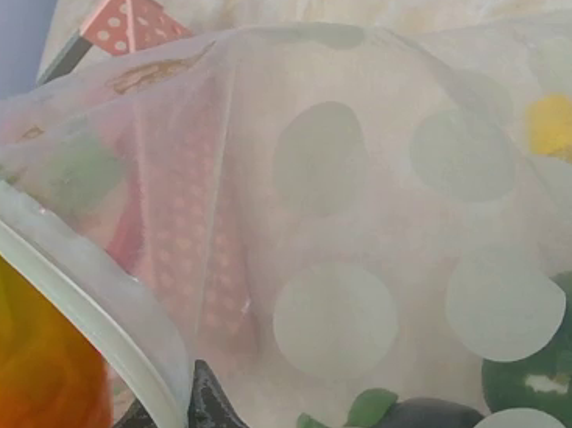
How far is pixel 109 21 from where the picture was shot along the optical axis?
50.3 cm

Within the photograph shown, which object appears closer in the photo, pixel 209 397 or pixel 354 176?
pixel 209 397

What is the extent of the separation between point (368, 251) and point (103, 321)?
9.0cm

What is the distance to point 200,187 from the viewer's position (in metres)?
0.173

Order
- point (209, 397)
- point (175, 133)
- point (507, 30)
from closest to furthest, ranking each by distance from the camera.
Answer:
point (209, 397) < point (175, 133) < point (507, 30)

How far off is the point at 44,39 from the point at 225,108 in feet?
2.524

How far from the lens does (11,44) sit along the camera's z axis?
835 millimetres

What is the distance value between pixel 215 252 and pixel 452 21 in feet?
0.824

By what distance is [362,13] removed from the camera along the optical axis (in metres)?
0.423

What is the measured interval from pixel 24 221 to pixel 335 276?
8.7cm

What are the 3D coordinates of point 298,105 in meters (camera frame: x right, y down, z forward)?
(0.003, -0.031, 0.197)

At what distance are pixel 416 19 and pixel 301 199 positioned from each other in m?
0.237

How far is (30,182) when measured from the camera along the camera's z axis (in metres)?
0.133

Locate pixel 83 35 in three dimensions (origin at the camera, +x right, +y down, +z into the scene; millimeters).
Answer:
(-154, -135, 509)

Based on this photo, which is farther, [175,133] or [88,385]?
[175,133]

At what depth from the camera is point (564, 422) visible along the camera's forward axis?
18.0 cm

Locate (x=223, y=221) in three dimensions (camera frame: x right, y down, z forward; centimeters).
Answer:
(-1.7, 0.2, 17.6)

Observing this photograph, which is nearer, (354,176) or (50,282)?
(50,282)

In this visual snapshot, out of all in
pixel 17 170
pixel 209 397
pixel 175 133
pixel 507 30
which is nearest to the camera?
pixel 209 397

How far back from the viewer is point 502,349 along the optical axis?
0.598 ft

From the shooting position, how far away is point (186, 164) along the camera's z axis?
0.173 metres

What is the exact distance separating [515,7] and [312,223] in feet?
0.710

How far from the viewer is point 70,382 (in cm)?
13.9
